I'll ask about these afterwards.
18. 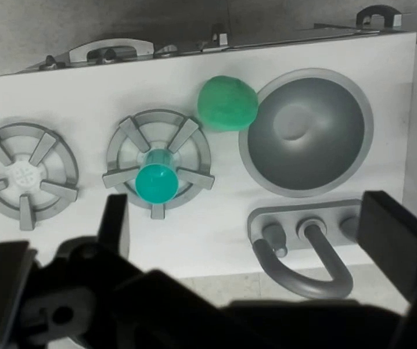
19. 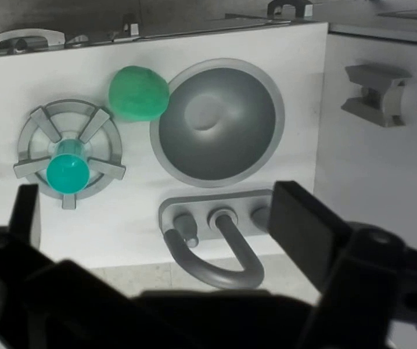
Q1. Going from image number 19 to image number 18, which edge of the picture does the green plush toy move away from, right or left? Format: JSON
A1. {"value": "left"}

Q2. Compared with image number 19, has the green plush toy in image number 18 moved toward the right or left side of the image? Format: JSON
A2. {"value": "right"}

